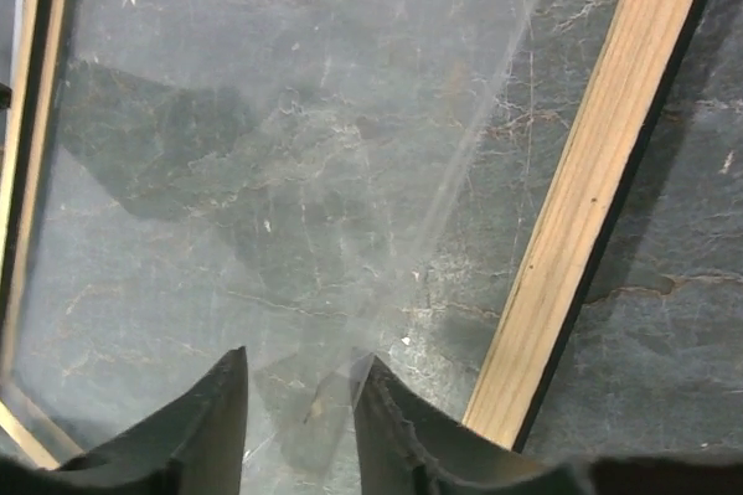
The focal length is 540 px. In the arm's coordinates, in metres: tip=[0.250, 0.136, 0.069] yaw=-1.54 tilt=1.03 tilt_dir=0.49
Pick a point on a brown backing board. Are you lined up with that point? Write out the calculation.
Brown backing board: pixel (653, 25)
Spot straight below the gripper: (397, 344)
Gap right in the picture ≈ 0.081 m
Gap up in the picture ≈ 0.092 m
Picture right, in the arm's axes = (cos(yaw), sin(yaw)) = (cos(-1.54), sin(-1.54)) = (0.031, -1.000)
Picture up, in the arm's axes = (-sin(yaw), cos(yaw)) = (1.000, 0.031)
Move = gap right × picture right + gap up × picture up = 0.081 × (0.031, -1.000) + 0.092 × (1.000, 0.031) = (0.095, -0.078) m
New position = tip + move = (0.250, 0.136) + (0.095, -0.078) = (0.345, 0.058) m
Distance to move = √(0.095² + (-0.078)²) = 0.123 m
Lined up (within 0.02 m)? 0.123 ≥ 0.02, so no
